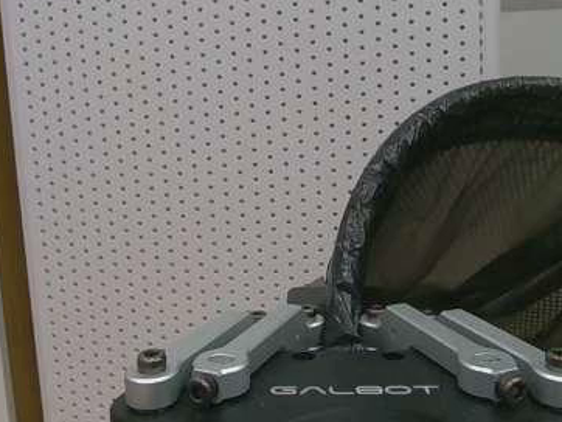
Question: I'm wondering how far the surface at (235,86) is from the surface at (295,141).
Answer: 8.9 cm

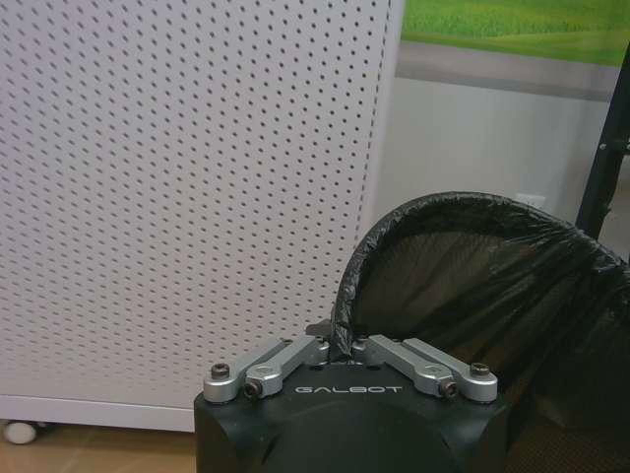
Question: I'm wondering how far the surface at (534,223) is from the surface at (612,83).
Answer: 105.4 cm

